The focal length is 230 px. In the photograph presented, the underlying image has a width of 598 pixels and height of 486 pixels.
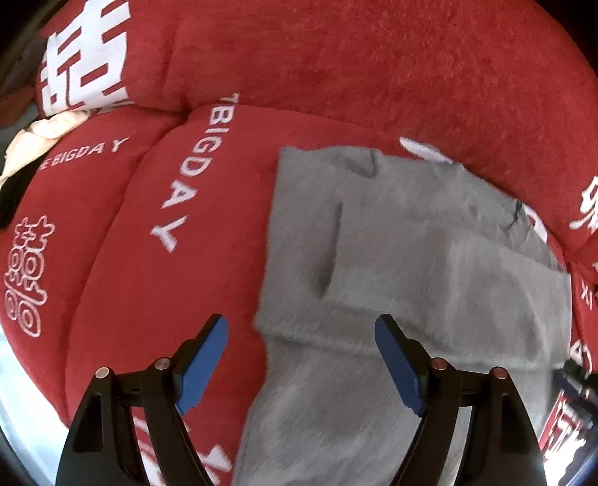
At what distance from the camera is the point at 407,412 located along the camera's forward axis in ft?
0.434

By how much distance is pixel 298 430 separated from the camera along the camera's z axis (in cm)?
12.6

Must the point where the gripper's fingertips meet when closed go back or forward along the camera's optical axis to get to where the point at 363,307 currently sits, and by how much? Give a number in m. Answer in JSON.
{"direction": "forward", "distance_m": 0.028}

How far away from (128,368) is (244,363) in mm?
111

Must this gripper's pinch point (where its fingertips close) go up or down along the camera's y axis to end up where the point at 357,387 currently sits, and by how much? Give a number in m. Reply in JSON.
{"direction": "down", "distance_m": 0.058}

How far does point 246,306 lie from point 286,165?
0.123 m

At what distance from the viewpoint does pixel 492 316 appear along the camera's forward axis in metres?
0.162

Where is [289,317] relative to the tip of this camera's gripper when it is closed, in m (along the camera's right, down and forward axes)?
(-0.006, 0.007, 0.020)

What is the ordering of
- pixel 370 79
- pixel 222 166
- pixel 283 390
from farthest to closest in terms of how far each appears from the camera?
pixel 222 166 > pixel 370 79 > pixel 283 390

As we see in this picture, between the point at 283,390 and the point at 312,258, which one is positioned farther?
the point at 312,258

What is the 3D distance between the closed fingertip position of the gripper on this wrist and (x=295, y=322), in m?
0.022

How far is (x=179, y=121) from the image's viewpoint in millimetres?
279

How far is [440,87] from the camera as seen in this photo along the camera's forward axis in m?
0.143

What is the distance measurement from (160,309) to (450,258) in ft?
0.837

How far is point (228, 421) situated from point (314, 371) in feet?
0.254

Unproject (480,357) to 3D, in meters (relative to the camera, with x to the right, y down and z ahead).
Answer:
(0.168, 0.095, 0.148)

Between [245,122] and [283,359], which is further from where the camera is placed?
[245,122]

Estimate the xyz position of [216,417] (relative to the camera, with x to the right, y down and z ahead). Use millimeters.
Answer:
(-61, 122, 134)

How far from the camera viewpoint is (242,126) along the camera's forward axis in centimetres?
23.6

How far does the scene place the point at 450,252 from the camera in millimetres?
180

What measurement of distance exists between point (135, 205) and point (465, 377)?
0.305 metres

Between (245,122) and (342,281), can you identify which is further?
(245,122)

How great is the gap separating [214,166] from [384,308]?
20.7cm

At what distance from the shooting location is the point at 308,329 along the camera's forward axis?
0.491ft

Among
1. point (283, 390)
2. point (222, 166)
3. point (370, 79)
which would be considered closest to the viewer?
point (283, 390)

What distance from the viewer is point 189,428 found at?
0.128 meters

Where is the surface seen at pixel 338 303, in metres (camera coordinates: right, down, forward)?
(0.027, 0.034, 0.158)
